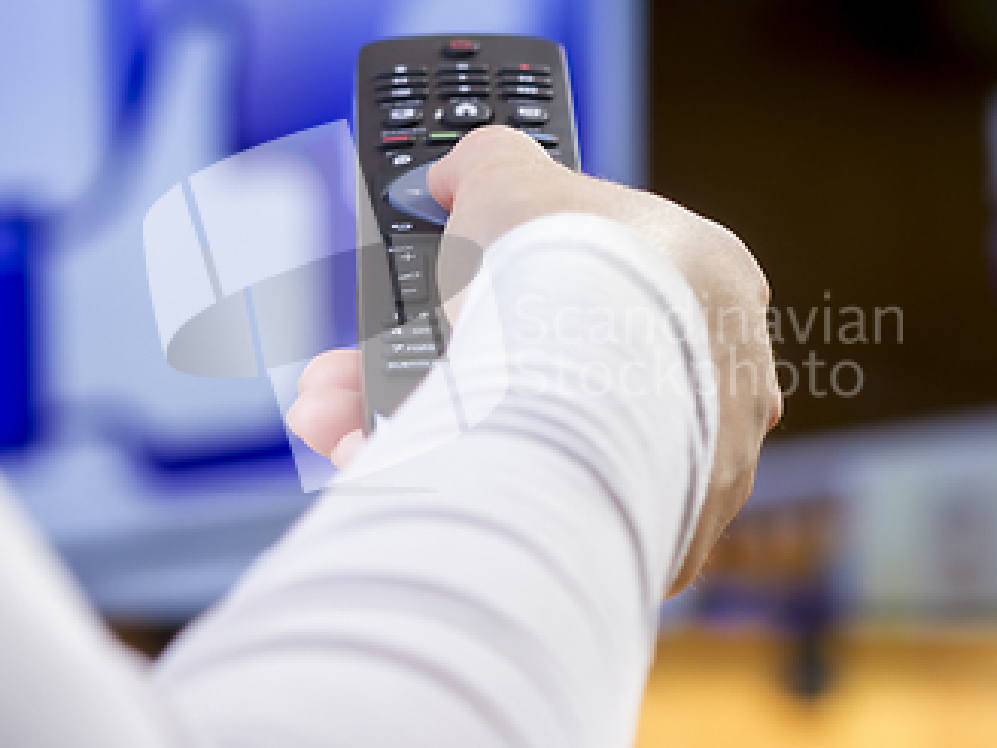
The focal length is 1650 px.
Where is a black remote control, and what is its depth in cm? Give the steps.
Position in the image: (399, 190)
Opposite edges: (366, 427), (481, 34)
Size in pixels = √((481 − 366)² + (427 − 34)²) = 409 px
True size ≈ 10.5 cm
Distance = focal length × true size / size in pixels = 1650 × 10.5 / 409 = 42.4 cm
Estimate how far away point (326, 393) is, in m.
0.419
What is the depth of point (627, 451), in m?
0.307
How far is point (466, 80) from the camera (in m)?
0.436
